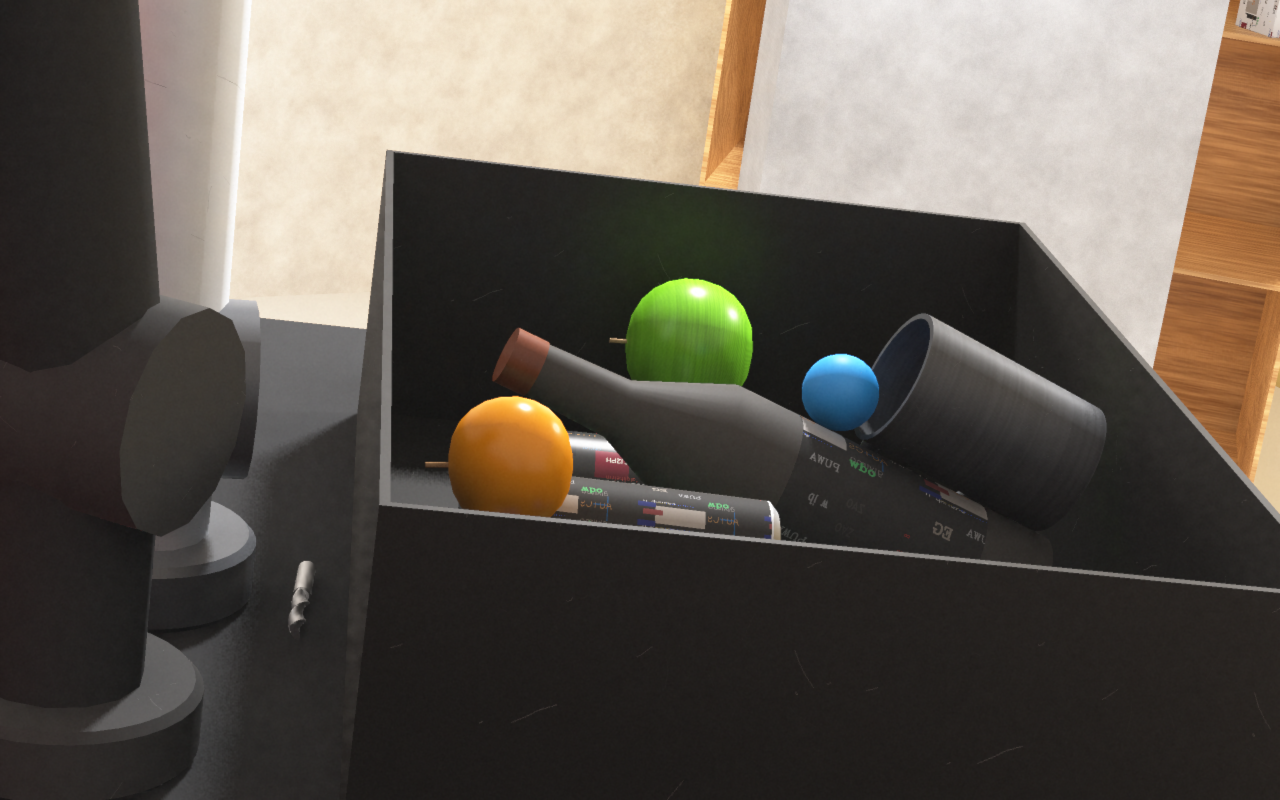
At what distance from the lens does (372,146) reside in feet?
14.05

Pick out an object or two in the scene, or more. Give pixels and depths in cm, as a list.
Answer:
- bottle [764, 460]: 131.1 cm

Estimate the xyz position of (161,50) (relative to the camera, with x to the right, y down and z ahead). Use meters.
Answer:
(-0.227, -0.166, 1.244)

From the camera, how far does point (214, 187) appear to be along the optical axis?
1.27 metres

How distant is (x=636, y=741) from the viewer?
1.06m

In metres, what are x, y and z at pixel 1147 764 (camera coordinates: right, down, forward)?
(0.211, 0.152, 1.088)

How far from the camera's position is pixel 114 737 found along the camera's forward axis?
110.5 centimetres

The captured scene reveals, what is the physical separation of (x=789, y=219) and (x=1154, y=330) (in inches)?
49.57

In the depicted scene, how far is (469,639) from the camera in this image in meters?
1.04

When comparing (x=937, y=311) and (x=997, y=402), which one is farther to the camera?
(x=937, y=311)

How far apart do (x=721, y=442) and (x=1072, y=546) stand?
0.833ft

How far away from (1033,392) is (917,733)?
313mm

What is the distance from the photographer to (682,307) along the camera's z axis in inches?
60.59

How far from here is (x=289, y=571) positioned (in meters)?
1.38

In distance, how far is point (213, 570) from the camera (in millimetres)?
1291

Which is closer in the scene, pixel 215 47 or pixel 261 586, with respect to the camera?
pixel 215 47

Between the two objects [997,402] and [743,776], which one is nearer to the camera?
[743,776]

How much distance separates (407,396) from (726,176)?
1.50 metres
